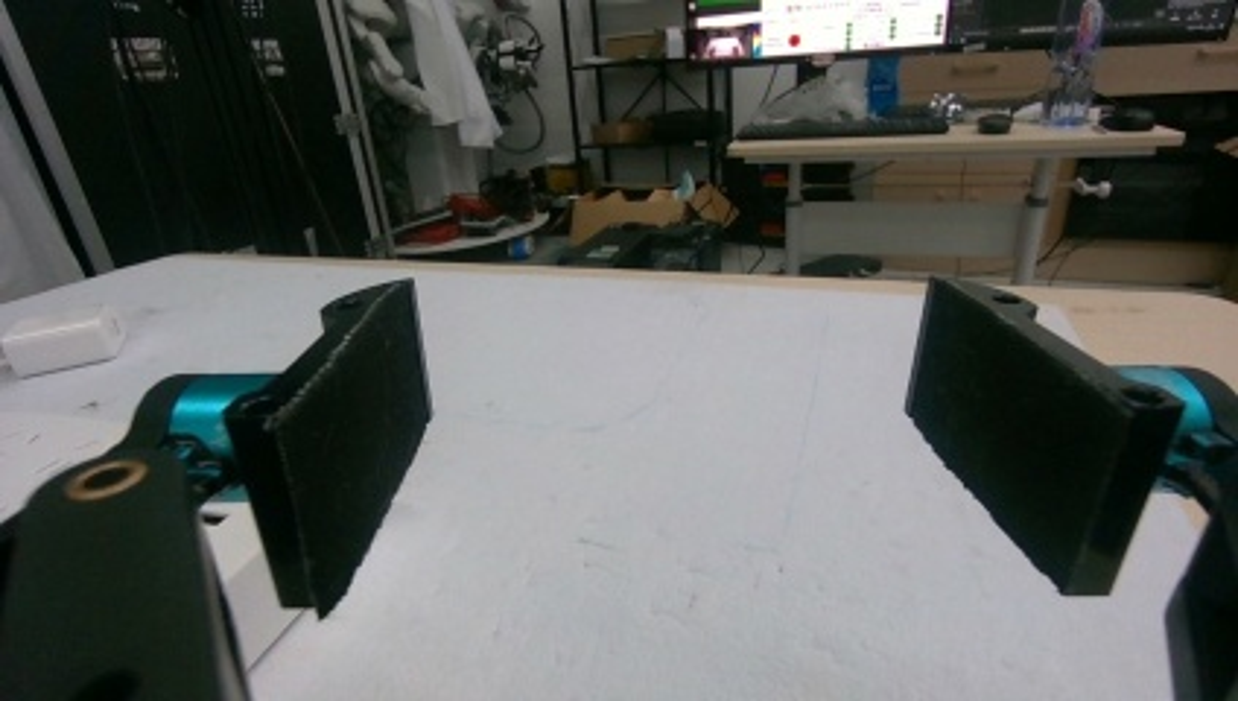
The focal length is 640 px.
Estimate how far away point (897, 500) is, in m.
0.221
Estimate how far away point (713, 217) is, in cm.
273.0
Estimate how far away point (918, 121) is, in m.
1.390
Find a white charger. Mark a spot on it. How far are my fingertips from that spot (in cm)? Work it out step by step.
Where the fingertips would meet: at (669, 386), depth ≈ 11.2 cm
White charger: at (54, 343), depth ≈ 38.8 cm
Ahead = object depth - fingertip depth = 38.8 - 11.2 = 27.6 cm
Right of the fingertips ≈ -35.7 cm
Down from the fingertips ≈ -1.0 cm
Distance = √(ahead² + right² + down²) = √(27.6² + (-35.7)² + (-1.0)²) = 45.1 cm
